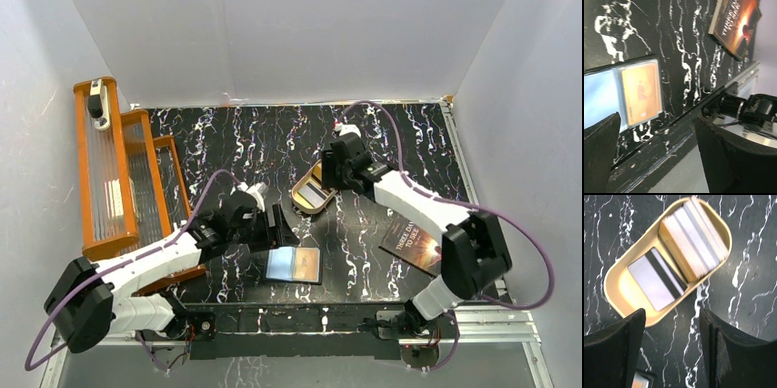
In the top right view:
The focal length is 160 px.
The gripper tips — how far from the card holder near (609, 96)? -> ~9.0cm
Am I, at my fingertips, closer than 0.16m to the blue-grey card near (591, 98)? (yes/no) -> Yes
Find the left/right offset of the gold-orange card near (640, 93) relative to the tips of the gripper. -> Left 2.7cm
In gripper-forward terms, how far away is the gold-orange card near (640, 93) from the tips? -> ~7.8cm
